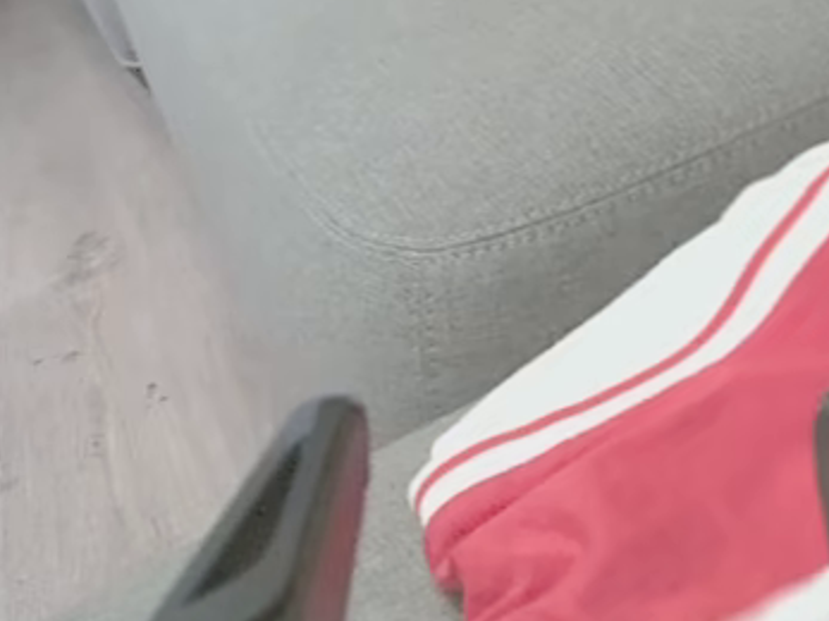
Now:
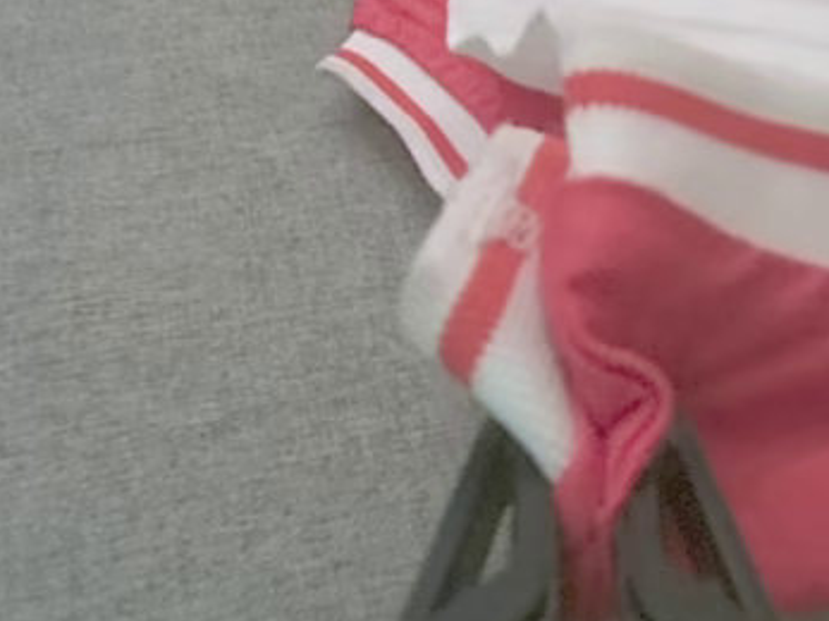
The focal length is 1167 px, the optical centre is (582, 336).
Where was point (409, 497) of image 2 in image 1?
out of view
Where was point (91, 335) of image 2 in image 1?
out of view
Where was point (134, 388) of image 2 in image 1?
out of view
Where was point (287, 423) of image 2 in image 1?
out of view
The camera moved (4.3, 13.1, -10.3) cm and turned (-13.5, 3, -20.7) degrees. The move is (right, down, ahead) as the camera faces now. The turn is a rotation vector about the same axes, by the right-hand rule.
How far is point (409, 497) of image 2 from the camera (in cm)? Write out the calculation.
Match in image 1: out of view, so can't triangulate
Depth by eye ≈ 16.4 cm
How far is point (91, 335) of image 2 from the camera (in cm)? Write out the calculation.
Match in image 1: out of view, so can't triangulate
Depth by eye ≈ 17.9 cm
